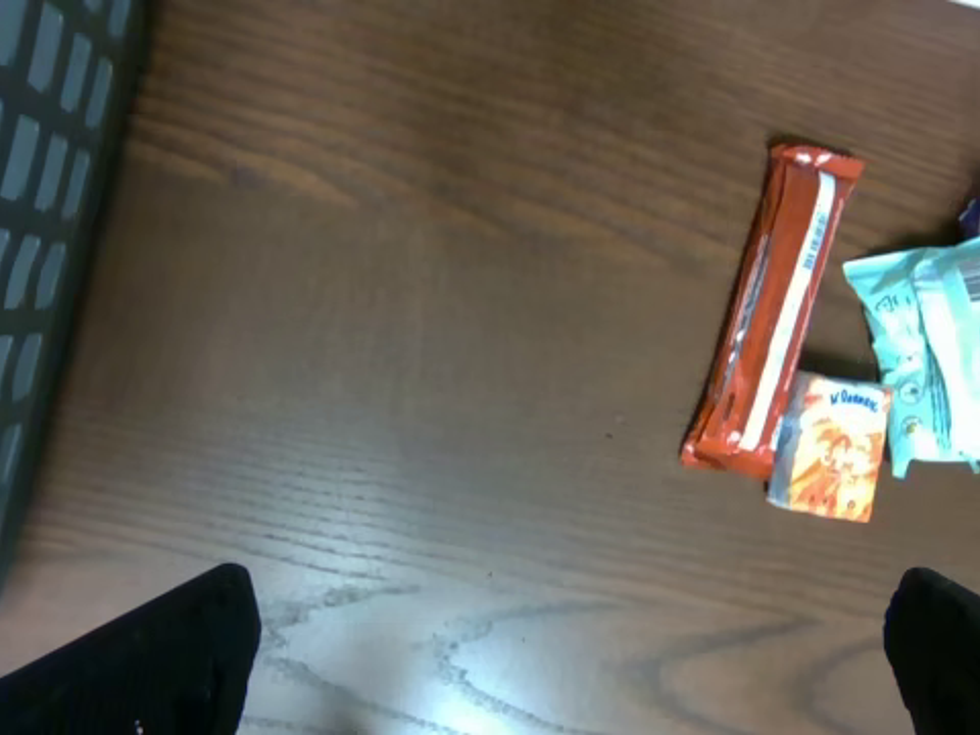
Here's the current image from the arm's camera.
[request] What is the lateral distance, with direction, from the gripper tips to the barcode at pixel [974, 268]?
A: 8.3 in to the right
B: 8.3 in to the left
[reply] A
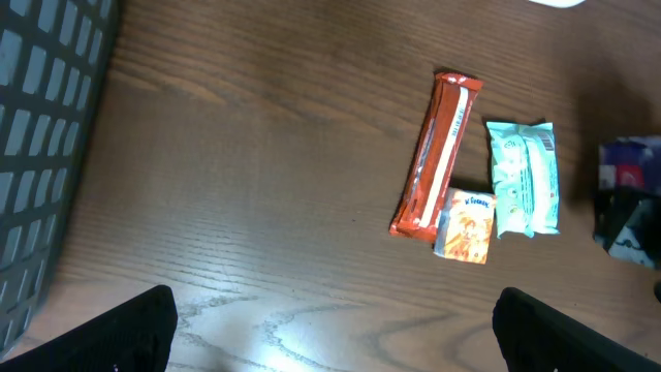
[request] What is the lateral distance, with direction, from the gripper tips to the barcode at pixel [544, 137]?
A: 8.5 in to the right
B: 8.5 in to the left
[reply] A
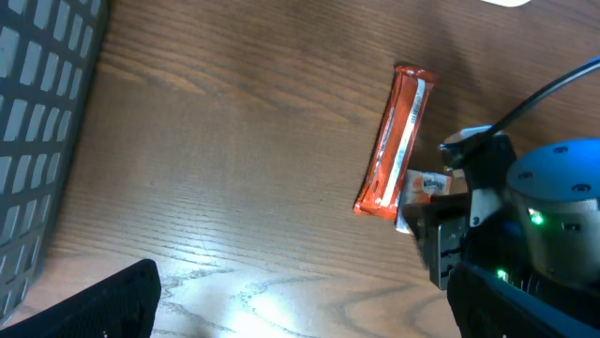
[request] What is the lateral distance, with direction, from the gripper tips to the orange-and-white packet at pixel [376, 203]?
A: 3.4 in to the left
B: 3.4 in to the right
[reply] B
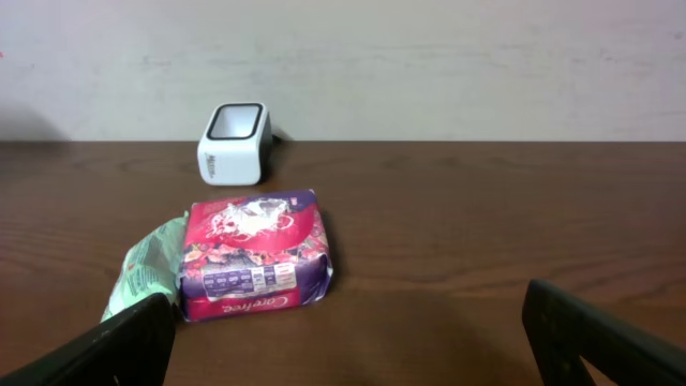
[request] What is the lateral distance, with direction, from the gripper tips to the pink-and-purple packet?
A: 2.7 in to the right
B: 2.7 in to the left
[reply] B
